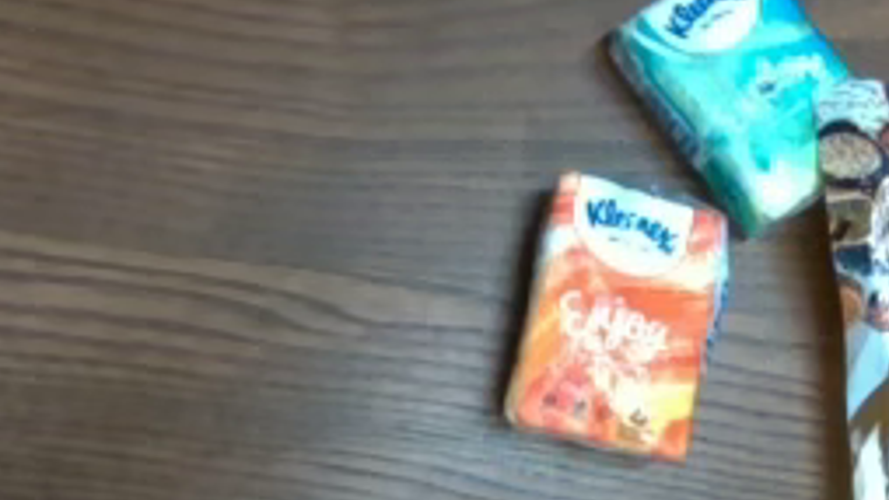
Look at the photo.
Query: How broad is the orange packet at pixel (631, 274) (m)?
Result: 0.051 m
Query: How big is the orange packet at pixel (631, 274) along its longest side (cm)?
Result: 7.2 cm
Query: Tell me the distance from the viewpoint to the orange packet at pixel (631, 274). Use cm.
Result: 32.0 cm
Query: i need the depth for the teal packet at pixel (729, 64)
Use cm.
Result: 33.8 cm
